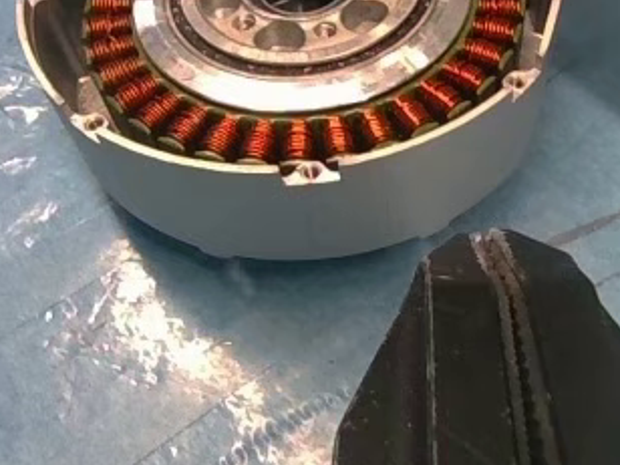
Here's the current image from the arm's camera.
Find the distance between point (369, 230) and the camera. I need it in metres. Looks like 0.128 metres.
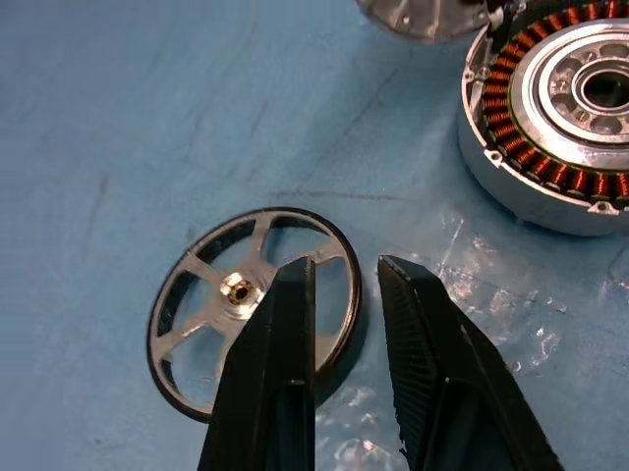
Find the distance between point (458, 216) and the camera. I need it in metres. Looks like 0.156 metres.
